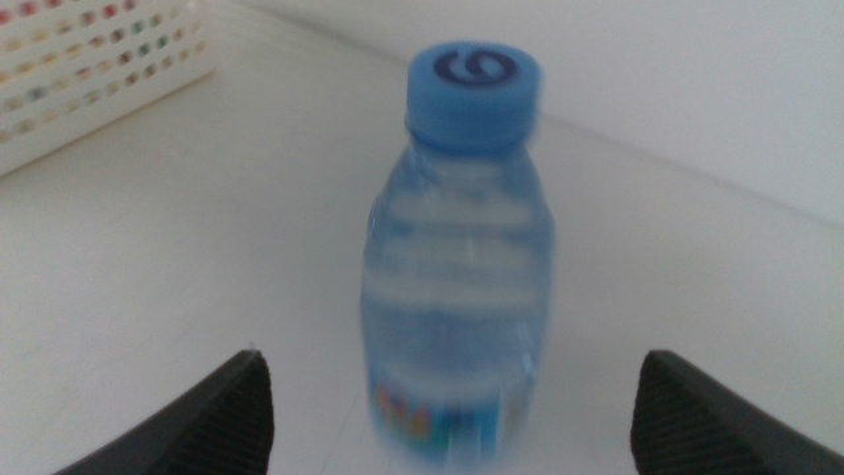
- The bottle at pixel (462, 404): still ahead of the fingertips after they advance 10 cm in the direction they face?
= No.
